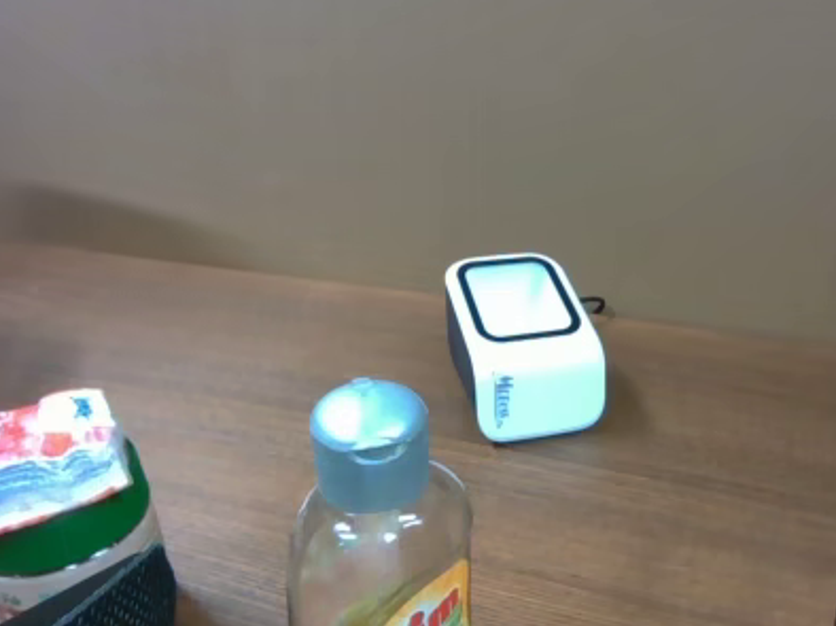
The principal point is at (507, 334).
Relative to the camera, what is the 3D location of the green-lidded cup? Give three values in meters along the axes x right, y down, z forward.
-0.174, 0.081, 0.259
What is the position of the scanner relative to the gripper's fingertip point, as x, y, z in meters with camera axes x right, y down, z forward?
0.011, -0.027, 0.347
Suppose the camera sits at the origin with axes x right, y down, z forward. Where, in meters, is the bottle?
-0.033, 0.067, 0.186
